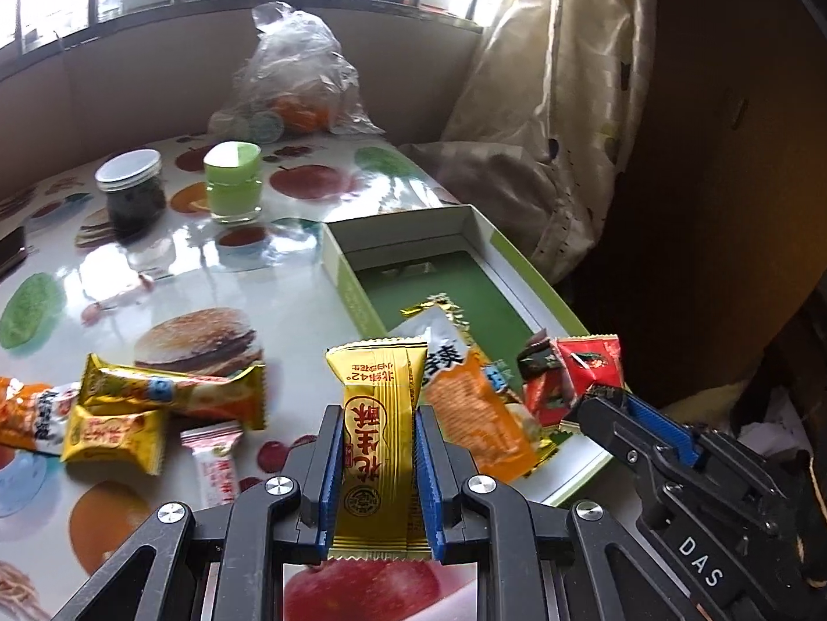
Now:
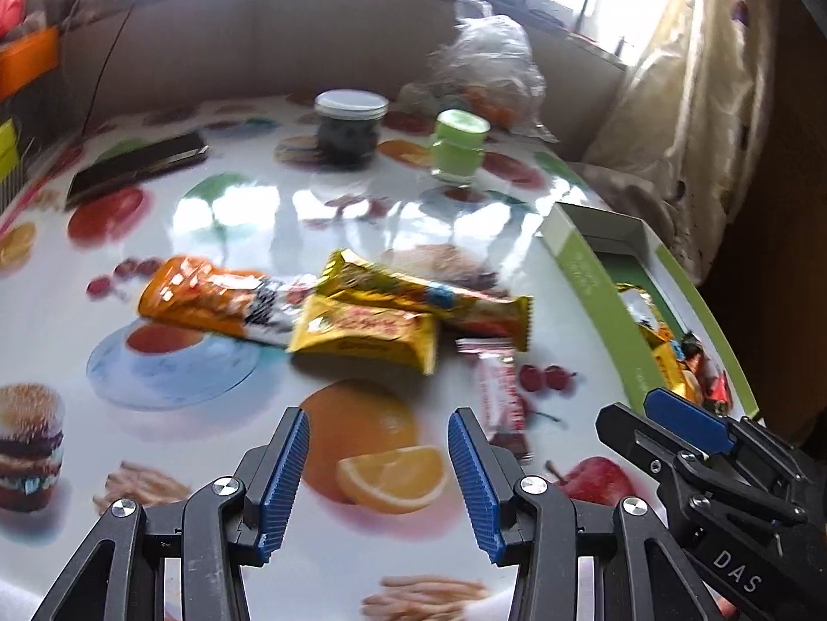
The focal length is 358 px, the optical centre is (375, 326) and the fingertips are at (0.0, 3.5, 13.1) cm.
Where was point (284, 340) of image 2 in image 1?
[59, 450]
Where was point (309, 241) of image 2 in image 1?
[86, 339]
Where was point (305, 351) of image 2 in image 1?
[70, 460]
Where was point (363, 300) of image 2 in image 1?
[106, 403]
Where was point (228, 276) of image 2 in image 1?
[24, 393]
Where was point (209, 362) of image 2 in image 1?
[20, 475]
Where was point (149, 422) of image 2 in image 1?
out of view
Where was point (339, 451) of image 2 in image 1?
[102, 546]
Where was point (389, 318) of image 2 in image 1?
[115, 424]
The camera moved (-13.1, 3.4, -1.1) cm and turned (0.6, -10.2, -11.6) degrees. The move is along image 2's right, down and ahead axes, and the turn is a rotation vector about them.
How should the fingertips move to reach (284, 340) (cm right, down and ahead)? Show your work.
Match in image 1: (59, 450)
Lens distortion: too large to triangulate
Depth ≈ 19.3 cm
Right of the camera = (x - centre x) × depth / focal length = (284 - 375) × 19.3 / 358 = -4.9 cm
Down from the camera = (y - centre y) × depth / focal length = (340 - 326) × 19.3 / 358 = 0.8 cm
From the fingertips = (right, down, depth) - fingertips = (-4.9, 0.8, 19.3) - (0.0, 3.5, 13.1) = (-4.9, -2.7, 6.2) cm
If I closed now, would that point be between the fingertips? no
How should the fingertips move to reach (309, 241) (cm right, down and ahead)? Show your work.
Match in image 1: (86, 339)
Lens distortion: too large to triangulate
Depth ≈ 24.9 cm
Right of the camera ≈ -4.7 cm
Down from the camera ≈ -6.1 cm
From the fingertips = (right, down, depth) - fingertips = (-4.7, -6.1, 24.9) - (0.0, 3.5, 13.1) = (-4.7, -9.6, 11.8) cm
If I closed now, would that point be between the fingertips? no
